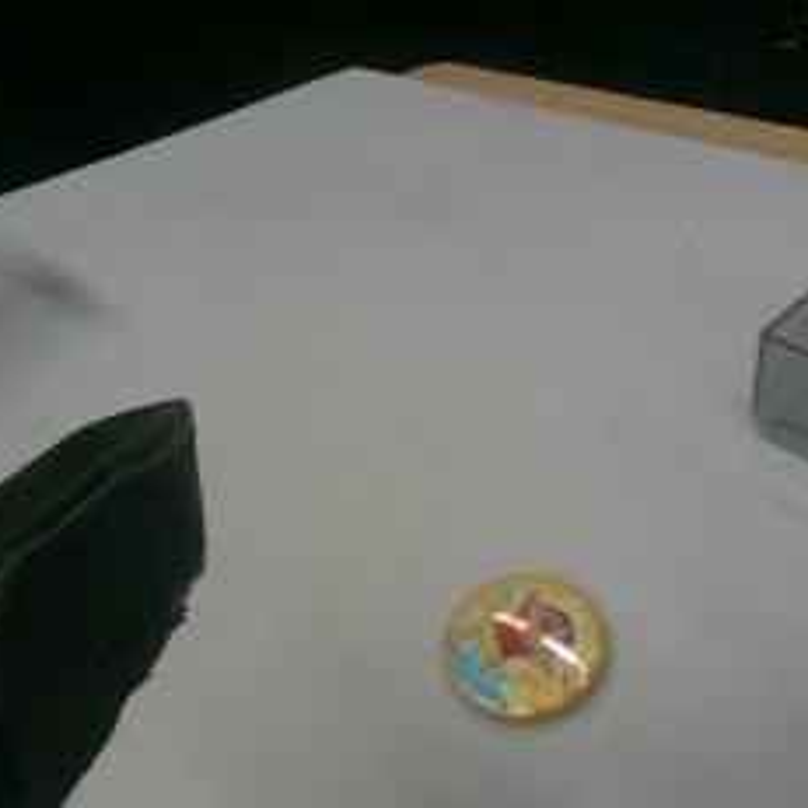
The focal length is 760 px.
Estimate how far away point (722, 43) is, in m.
1.50
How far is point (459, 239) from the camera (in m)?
0.40
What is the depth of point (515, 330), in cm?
32.9
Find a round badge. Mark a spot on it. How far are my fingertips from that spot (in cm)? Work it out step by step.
Where the fingertips would meet: pixel (552, 432), depth ≈ 11.2 cm
Round badge: pixel (526, 631), depth ≈ 20.6 cm
Ahead = object depth − fingertip depth = 20.6 − 11.2 = 9.4 cm
Right of the fingertips ≈ 0.1 cm
Down from the fingertips ≈ 6.0 cm
Straight-line distance = √(ahead² + right² + down²) = √(9.4² + 0.1² + 6.0²) = 11.2 cm
